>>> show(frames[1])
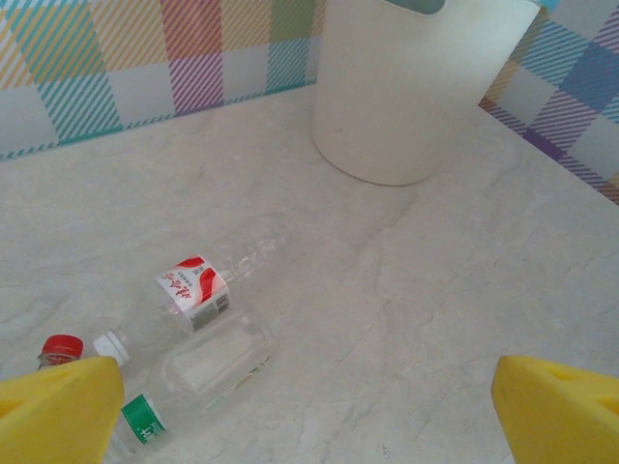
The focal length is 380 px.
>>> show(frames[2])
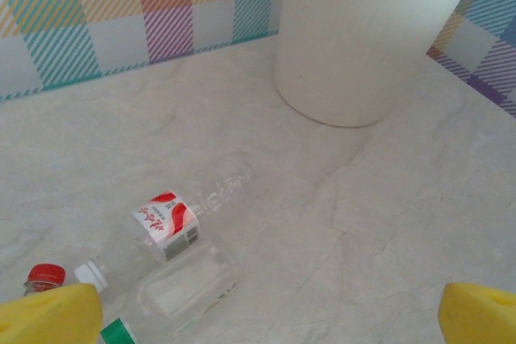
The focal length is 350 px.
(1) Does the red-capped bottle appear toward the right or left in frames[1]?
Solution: left
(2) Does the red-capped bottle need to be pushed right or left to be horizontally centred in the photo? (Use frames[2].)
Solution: right
